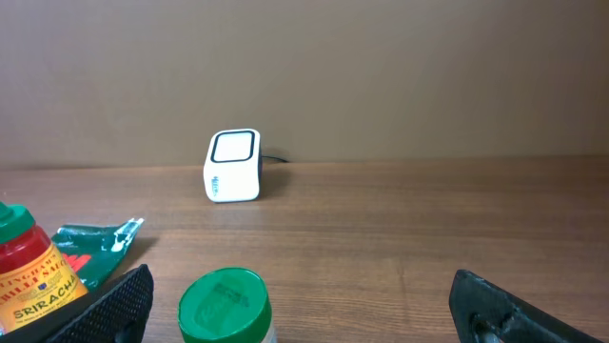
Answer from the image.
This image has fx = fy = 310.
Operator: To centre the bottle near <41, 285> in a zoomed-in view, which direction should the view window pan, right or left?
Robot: left
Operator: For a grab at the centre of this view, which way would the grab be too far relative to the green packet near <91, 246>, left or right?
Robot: right
